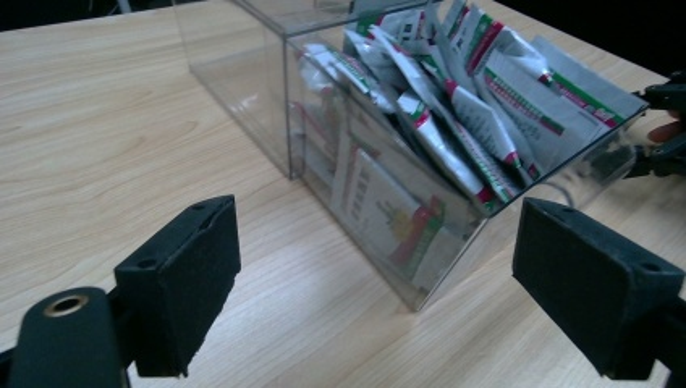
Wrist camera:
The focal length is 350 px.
Distance (the leaning sachets located at [473, 101], the spot at [592, 47])	431 mm
camera range to the leaning sachets located at [473, 101]	173 mm
the spot at [592, 47] observed depth	470 mm
more remote of the spot at [525, 256] and the box located at [267, 89]	the box located at [267, 89]
